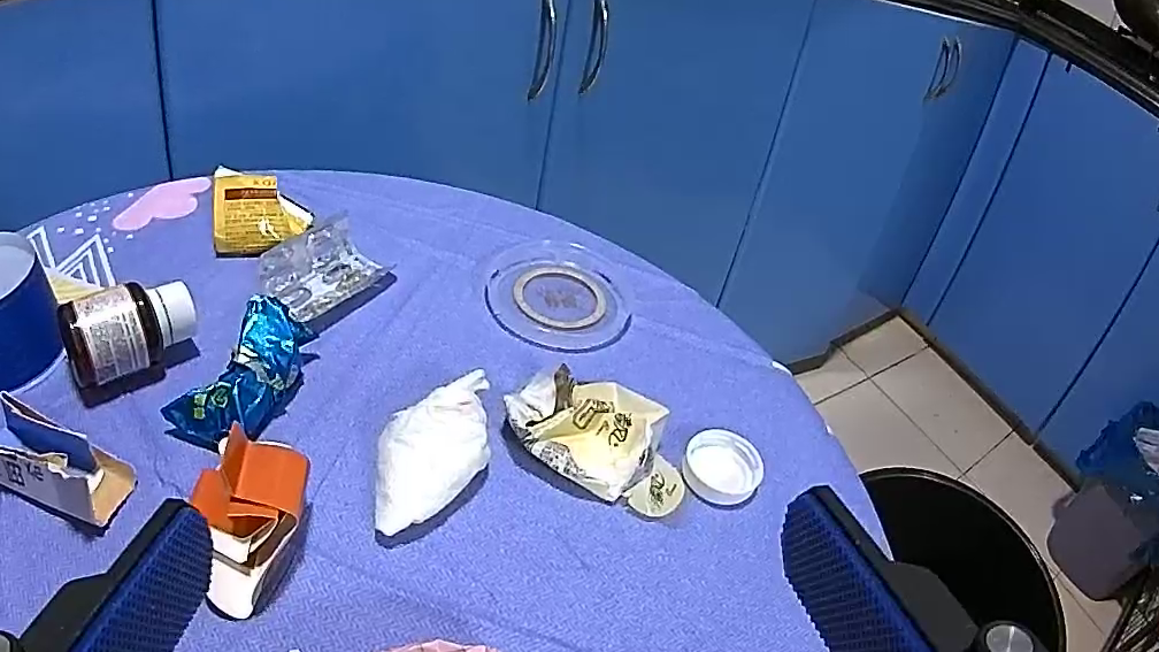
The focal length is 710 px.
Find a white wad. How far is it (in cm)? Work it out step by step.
Location: (435, 466)
Edges: (404, 408), (458, 497)
Span in the image = sqrt((458 - 404)^2 + (497 - 408)^2) = 104 px
Actual span: about 4.5 cm
Distance = focal length * actual span / span in the image = 710 * 4.5 / 104 = 30.7 cm
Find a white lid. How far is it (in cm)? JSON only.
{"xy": [724, 468], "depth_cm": 32.2}
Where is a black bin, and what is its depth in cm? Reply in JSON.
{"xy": [969, 552], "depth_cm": 41.5}
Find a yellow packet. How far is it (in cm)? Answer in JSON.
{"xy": [251, 213], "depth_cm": 40.8}
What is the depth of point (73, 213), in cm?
43.1
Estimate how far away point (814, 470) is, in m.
0.337
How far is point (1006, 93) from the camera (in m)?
1.113
